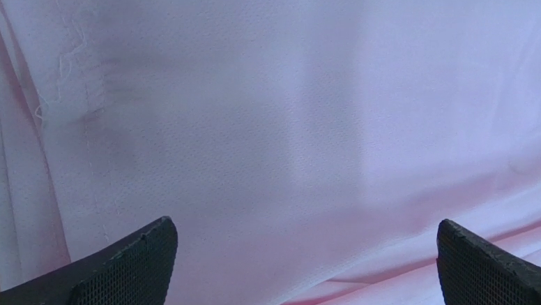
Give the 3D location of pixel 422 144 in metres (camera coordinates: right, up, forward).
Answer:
(0.078, 0.004, 0.227)

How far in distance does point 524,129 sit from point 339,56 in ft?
0.461

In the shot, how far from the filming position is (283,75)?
7.30 inches

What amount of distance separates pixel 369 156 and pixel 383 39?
0.054 metres

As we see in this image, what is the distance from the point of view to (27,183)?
15.6 centimetres

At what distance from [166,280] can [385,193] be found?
0.125 m

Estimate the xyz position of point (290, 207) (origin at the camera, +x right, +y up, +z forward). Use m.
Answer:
(0.009, -0.025, 0.202)

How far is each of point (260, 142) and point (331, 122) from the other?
0.035 m

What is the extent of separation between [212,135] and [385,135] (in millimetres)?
86

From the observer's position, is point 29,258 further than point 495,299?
Yes

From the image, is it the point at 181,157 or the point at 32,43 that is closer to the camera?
the point at 32,43

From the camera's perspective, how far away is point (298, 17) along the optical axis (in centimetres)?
18.2

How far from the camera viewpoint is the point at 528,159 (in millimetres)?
268

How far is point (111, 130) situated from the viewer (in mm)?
163

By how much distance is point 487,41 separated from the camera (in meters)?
0.229

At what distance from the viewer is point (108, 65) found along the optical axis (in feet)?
0.518

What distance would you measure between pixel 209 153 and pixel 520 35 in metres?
0.181

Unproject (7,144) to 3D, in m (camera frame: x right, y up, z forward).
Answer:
(-0.083, 0.002, 0.150)

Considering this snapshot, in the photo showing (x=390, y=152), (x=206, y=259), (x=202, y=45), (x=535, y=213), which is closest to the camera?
(x=202, y=45)

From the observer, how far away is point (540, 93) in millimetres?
258

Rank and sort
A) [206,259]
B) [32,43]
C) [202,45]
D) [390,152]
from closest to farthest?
[32,43] < [202,45] < [206,259] < [390,152]

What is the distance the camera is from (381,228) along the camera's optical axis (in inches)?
9.02
